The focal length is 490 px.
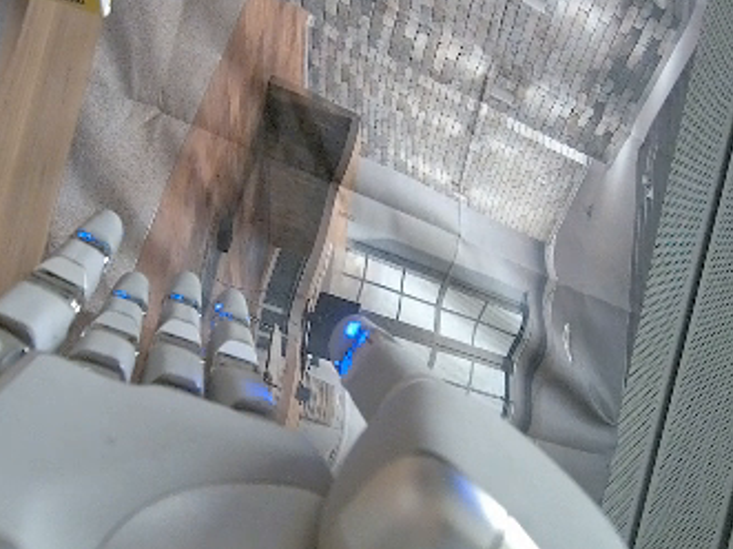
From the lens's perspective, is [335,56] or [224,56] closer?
[224,56]

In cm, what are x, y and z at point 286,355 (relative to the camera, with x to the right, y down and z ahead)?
(-9.9, 9.0, 58.3)

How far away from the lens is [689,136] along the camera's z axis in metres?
1.656

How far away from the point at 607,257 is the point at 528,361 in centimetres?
19.4

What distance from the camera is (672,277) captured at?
5.344ft

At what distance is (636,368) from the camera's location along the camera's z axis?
5.438 ft

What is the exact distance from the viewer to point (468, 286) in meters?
0.695

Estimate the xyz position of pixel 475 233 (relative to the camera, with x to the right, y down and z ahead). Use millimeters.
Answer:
(136, -51, 698)

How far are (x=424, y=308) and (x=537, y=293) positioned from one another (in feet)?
0.564

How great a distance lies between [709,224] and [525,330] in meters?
1.124

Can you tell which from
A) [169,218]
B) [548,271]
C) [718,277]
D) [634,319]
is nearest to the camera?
[169,218]

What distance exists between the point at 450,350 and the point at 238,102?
1.341ft

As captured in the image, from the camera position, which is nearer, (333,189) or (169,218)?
(169,218)

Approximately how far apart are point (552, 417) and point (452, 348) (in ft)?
0.631

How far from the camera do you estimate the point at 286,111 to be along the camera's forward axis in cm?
57.6

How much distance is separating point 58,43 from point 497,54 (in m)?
0.564

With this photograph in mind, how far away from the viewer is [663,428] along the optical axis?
156.2cm

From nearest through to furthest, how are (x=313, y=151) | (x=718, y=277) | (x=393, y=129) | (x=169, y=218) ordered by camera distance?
1. (x=169, y=218)
2. (x=313, y=151)
3. (x=393, y=129)
4. (x=718, y=277)

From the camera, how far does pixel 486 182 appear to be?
715 millimetres

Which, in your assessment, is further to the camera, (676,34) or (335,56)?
(676,34)

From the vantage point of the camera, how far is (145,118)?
50.9 centimetres

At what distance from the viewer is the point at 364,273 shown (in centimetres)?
63.8

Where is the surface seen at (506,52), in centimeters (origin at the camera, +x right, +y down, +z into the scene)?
(18.1, -28.2, 71.9)
